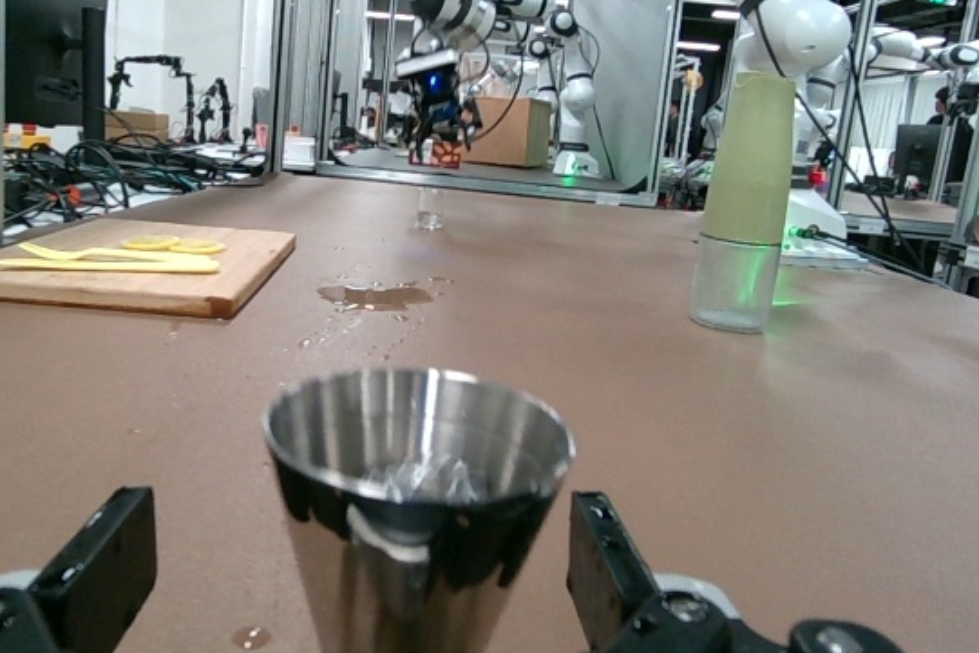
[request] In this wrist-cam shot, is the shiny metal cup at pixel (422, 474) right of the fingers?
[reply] Yes
